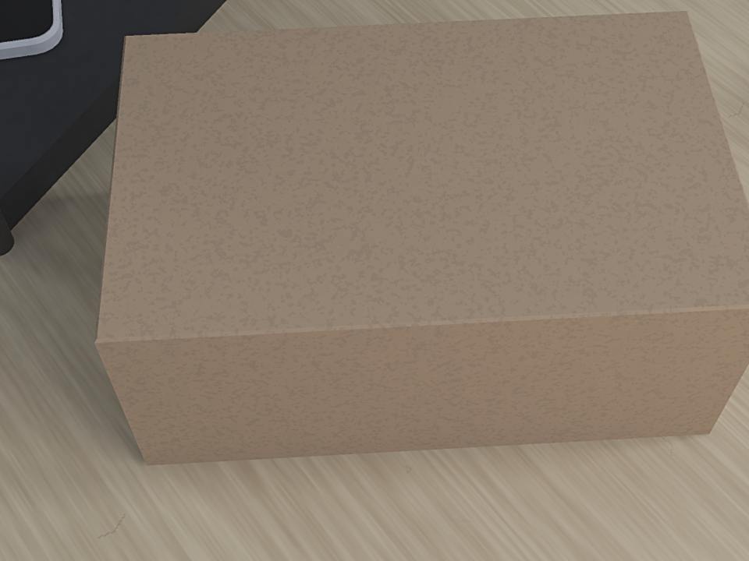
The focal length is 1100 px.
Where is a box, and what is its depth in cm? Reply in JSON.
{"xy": [421, 238], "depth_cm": 30.5}
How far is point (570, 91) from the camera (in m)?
0.336
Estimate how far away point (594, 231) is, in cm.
30.6
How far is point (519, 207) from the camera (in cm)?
31.1
